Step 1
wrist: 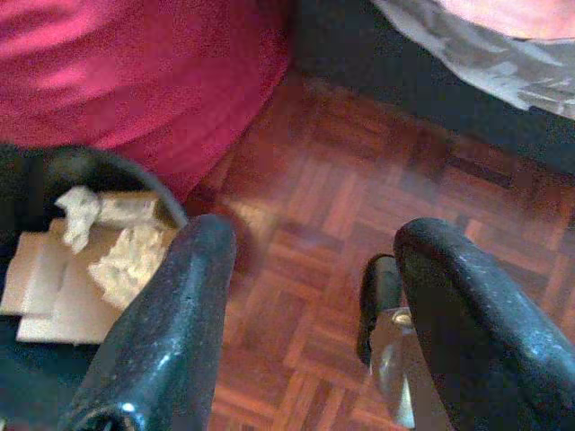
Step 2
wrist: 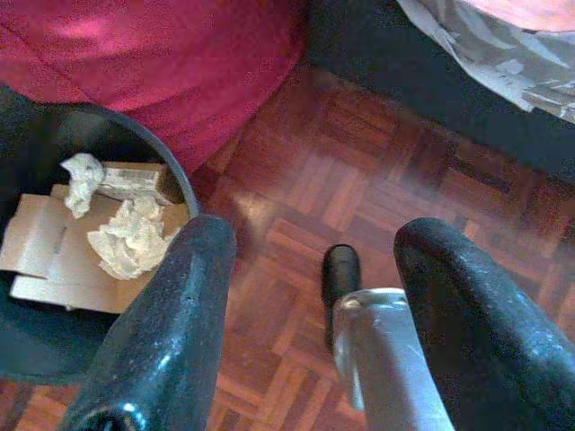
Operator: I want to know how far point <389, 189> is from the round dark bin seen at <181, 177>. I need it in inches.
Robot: About 15.5 inches.
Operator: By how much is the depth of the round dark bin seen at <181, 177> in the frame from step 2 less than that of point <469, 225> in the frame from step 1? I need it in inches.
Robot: 8.9 inches.
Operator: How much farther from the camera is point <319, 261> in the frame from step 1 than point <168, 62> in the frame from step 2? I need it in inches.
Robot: 10.3 inches.
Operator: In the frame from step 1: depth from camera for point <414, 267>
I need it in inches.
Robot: About 3.6 inches.
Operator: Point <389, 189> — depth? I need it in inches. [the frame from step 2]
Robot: About 26.3 inches.
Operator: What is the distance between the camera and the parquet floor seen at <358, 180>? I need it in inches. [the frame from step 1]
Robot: About 25.8 inches.
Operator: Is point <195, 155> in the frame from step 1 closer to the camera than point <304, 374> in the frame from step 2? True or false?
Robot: True.
